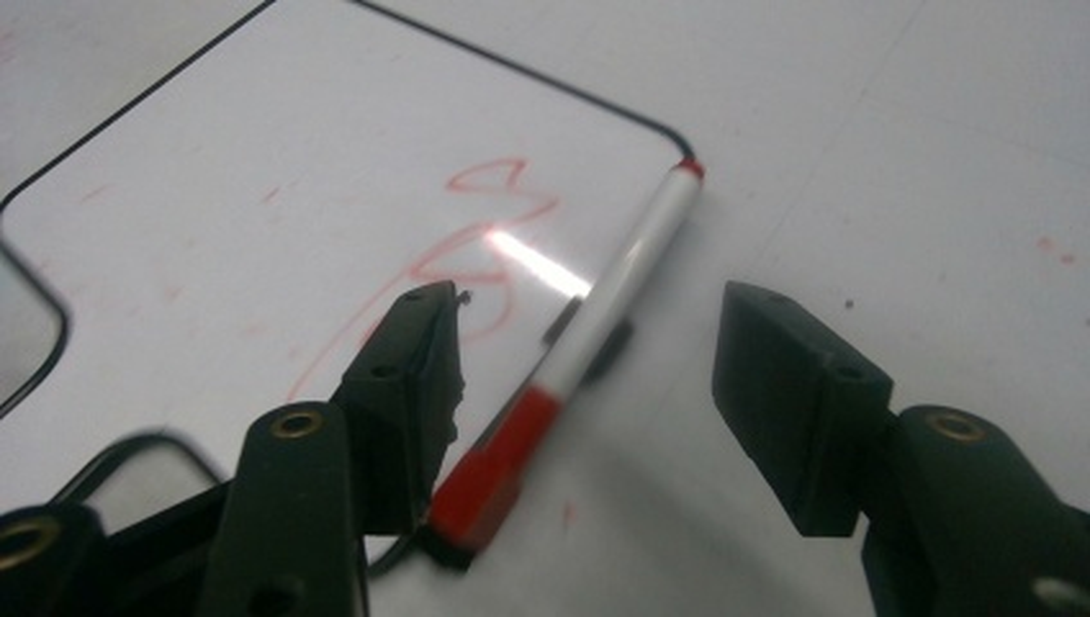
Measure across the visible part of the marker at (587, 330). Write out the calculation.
True span ≈ 12.7 cm
Opposite edges: (437, 557), (698, 165)
Span in pixels = √((698 − 437)² + (557 − 165)²) = 471 px
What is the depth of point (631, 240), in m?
0.157
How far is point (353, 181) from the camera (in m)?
0.185
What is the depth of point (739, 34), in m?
0.200
